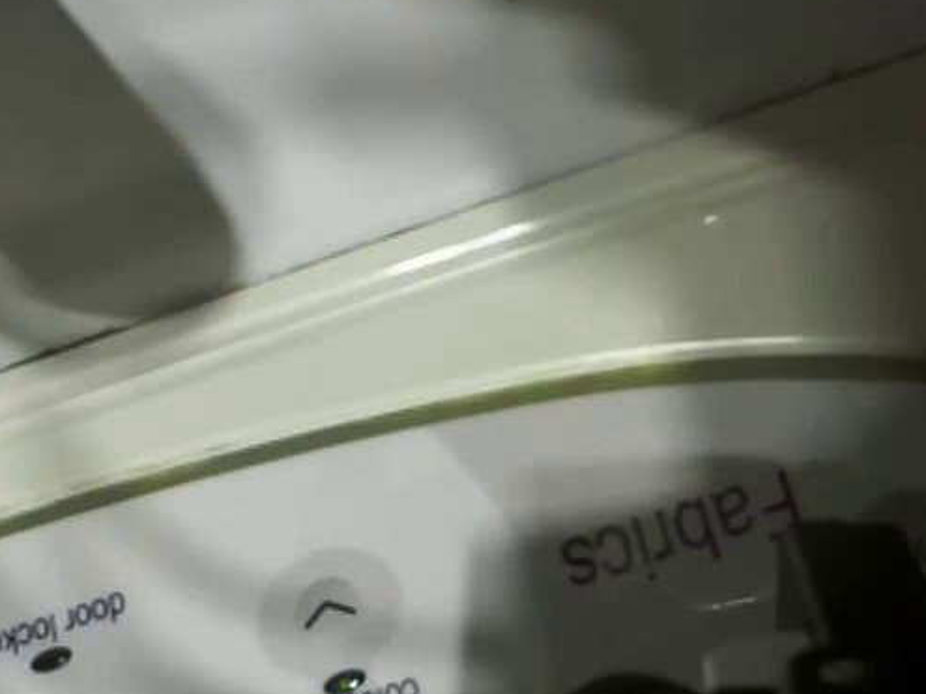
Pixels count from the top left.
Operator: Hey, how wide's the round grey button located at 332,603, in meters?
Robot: Looks like 0.021 m.
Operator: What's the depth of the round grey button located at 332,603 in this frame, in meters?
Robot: 0.192 m.
